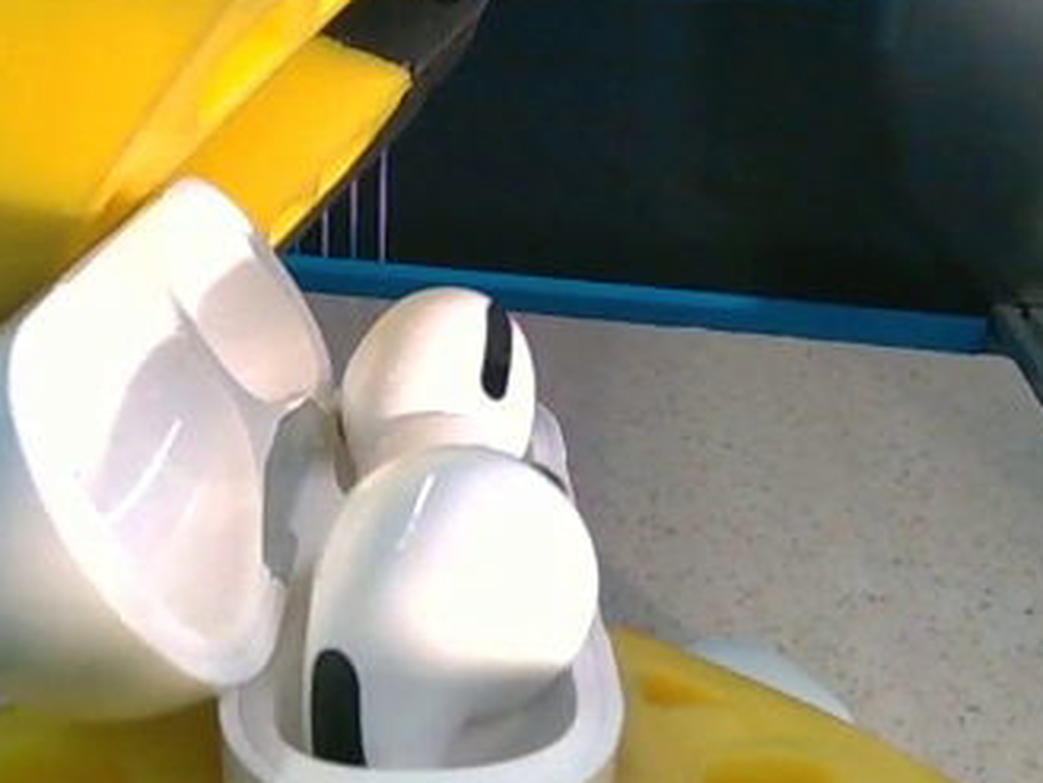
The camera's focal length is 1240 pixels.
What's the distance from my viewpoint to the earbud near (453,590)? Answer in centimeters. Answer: 6.2 centimeters.
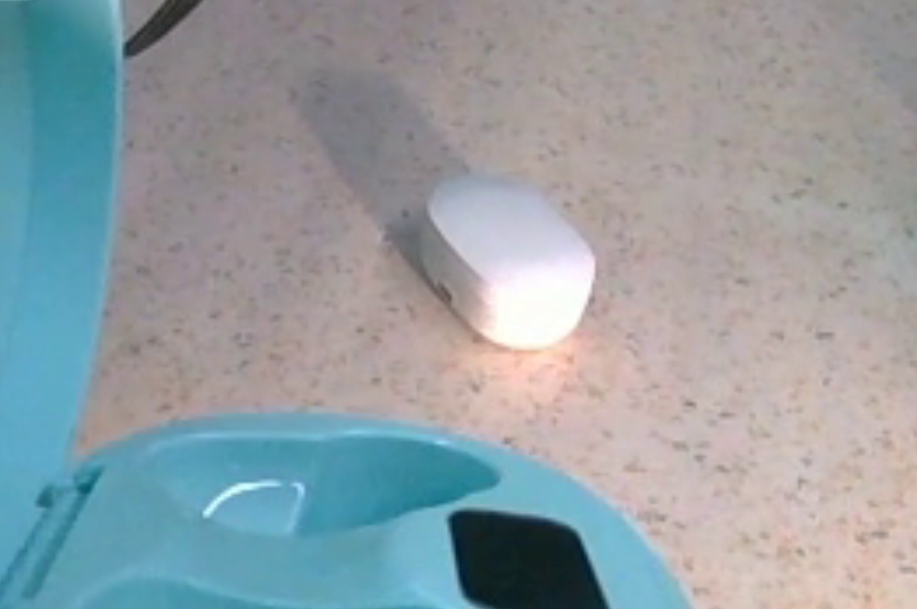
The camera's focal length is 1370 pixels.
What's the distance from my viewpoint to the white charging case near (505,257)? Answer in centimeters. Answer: 39.1 centimeters.
